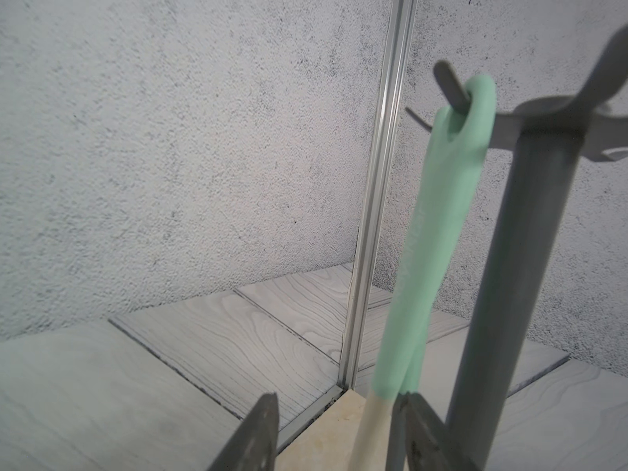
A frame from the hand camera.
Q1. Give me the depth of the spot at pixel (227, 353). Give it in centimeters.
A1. 35.6 cm.

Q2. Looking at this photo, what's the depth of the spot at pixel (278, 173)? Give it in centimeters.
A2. 44.1 cm.

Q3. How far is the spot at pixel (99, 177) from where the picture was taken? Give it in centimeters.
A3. 30.2 cm.

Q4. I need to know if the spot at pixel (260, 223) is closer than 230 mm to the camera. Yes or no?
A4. No.

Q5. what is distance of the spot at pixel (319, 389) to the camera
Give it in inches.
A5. 14.6 in.

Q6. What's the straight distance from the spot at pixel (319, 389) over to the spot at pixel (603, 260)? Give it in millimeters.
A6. 421 mm.

